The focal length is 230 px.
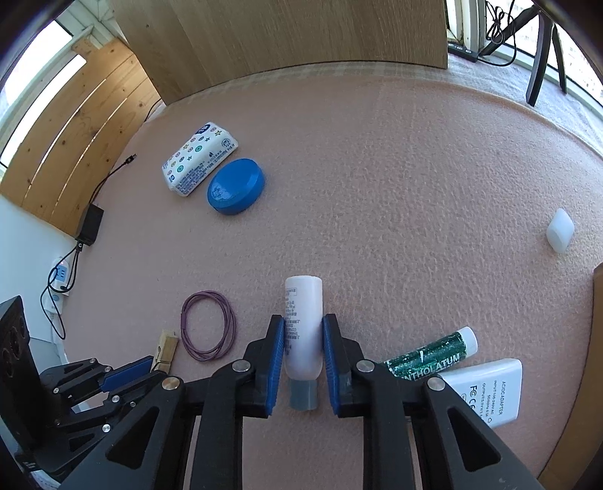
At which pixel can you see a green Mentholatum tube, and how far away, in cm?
(430,356), 9.2 cm

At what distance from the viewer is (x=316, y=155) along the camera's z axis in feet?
0.56

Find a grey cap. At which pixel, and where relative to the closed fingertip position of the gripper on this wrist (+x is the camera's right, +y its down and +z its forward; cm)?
(303, 395), offset (-0.1, 3.2, -2.4)

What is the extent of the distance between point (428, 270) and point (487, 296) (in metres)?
0.04

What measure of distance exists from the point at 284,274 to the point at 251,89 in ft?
0.91

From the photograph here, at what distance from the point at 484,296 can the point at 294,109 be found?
0.758ft

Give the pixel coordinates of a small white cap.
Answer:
(560, 230)

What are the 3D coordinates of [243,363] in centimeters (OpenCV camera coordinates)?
(-2.2, 3.8, 7.8)

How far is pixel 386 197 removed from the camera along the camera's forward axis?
14.0 centimetres

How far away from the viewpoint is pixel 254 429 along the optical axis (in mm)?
119

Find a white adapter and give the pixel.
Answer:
(486,388)

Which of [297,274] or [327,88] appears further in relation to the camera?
[327,88]

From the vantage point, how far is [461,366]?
9.5 cm

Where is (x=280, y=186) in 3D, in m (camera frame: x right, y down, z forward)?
(-0.016, -0.058, 0.171)

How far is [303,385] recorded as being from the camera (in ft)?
0.35

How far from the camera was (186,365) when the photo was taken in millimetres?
150

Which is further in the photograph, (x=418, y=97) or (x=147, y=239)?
(x=147, y=239)

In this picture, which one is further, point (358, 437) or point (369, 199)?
point (369, 199)

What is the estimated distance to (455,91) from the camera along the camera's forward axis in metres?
0.15

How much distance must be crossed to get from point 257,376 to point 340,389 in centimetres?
2.9

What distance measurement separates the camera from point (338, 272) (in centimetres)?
13.6
